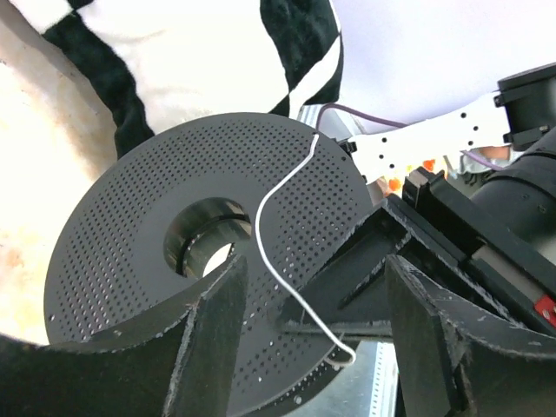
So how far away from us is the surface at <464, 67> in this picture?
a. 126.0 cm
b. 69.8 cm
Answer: b
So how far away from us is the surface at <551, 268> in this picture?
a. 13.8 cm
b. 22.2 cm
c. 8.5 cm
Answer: a
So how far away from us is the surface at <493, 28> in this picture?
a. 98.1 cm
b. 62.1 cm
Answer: b
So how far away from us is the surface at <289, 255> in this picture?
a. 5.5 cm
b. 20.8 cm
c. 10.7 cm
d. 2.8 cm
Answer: b
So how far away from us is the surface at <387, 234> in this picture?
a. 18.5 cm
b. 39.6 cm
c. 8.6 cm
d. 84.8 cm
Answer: a
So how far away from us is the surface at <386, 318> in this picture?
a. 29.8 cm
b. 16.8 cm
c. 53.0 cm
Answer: b
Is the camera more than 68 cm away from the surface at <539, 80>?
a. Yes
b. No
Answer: b
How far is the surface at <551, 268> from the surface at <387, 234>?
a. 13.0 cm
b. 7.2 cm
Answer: b
